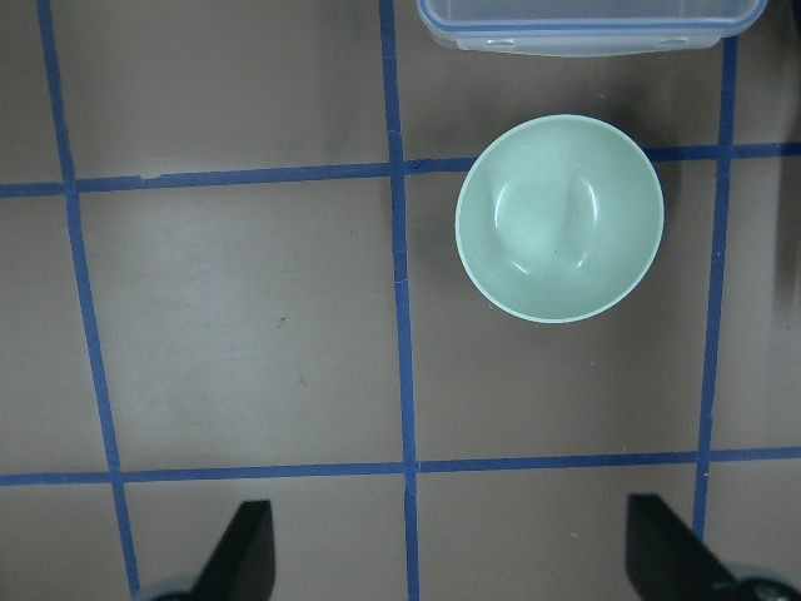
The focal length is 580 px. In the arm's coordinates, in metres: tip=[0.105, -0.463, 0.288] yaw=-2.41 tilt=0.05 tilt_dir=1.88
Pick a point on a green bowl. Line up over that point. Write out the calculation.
Green bowl: at (560, 209)
Going straight down, the gripper lands at: (428, 321)
Offset right in the image ≈ 0.097 m
Offset up in the image ≈ 0.083 m
Image right, in the arm's axes = (cos(yaw), sin(yaw)) = (cos(-2.41), sin(-2.41)) = (-0.744, -0.668)
Image up, in the arm's axes = (-sin(yaw), cos(yaw)) = (0.668, -0.744)
Move = offset right · image right + offset up · image up = 0.097 · (-0.744, -0.668) + 0.083 · (0.668, -0.744) = (-0.017, -0.127) m
Goal = tip + move = (0.105, -0.463) + (-0.017, -0.127) = (0.088, -0.590) m
Distance to move = √((-0.017)² + (-0.127)²) = 0.128 m
Lined up already (within 0.02 m)? 0.128 ≥ 0.02, so no
